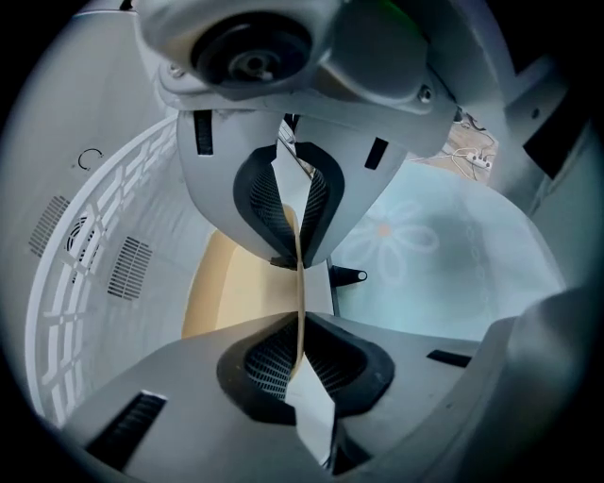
Find the depth of point (306, 263).
A. 6.4 cm
B. 12.1 cm
B. 12.1 cm
In terms of distance from the camera, does point (407, 257) exceed point (238, 196)?
A. No
B. Yes
B. Yes
What's the camera depth reading for point (186, 225)?
A. 22.4 cm
B. 13.1 cm
C. 38.3 cm
D. 7.6 cm
A. 22.4 cm
